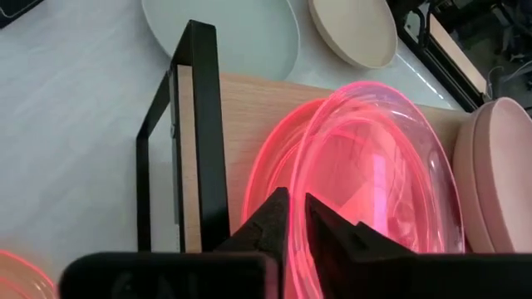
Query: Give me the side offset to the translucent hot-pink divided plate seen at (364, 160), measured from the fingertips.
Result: 0.048 m right.
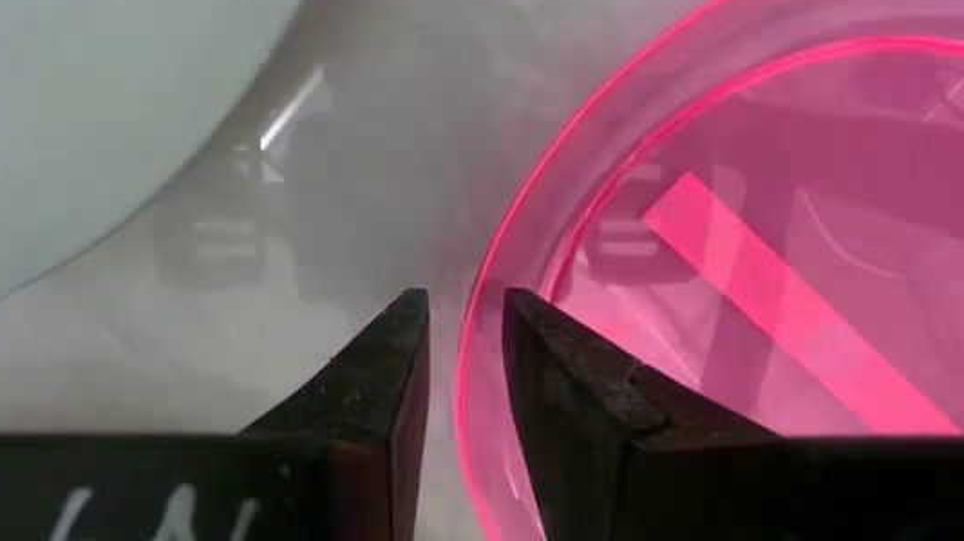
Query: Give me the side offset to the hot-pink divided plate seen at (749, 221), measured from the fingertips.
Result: 0.060 m right.
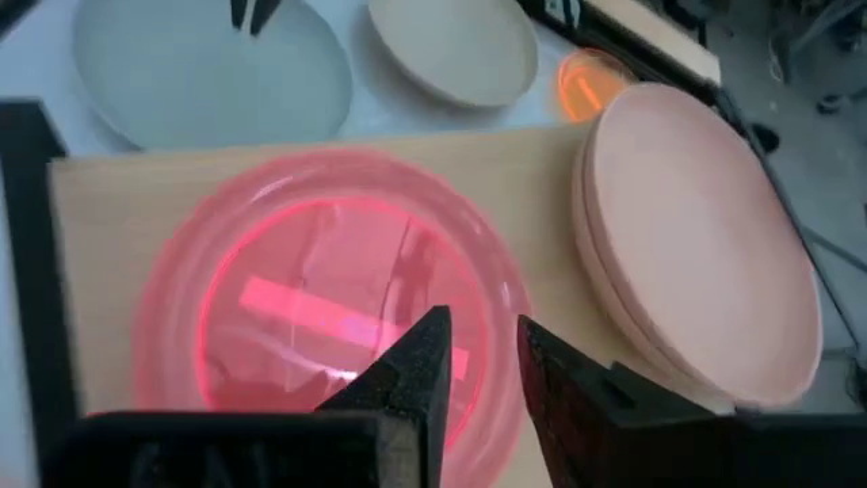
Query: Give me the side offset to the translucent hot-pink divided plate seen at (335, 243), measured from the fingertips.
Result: 0.053 m left.
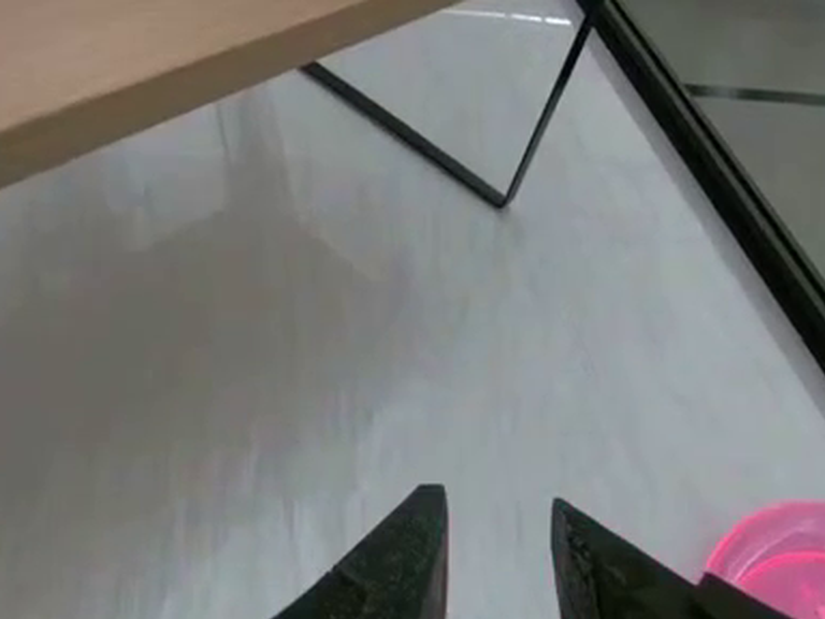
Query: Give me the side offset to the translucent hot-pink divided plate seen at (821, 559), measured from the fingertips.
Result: 0.151 m right.
